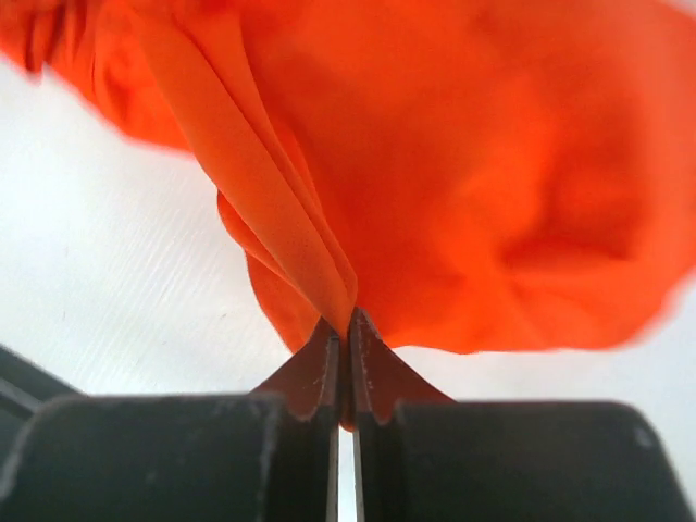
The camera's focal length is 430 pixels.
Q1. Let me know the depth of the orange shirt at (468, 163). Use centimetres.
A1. 23.4 centimetres

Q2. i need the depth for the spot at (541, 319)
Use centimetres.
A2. 24.4 centimetres

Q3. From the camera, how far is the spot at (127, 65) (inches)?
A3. 8.8 inches

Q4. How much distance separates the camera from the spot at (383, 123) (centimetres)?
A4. 23.4 centimetres

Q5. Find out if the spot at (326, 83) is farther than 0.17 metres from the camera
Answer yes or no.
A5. yes

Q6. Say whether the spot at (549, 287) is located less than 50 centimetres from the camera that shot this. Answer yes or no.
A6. yes

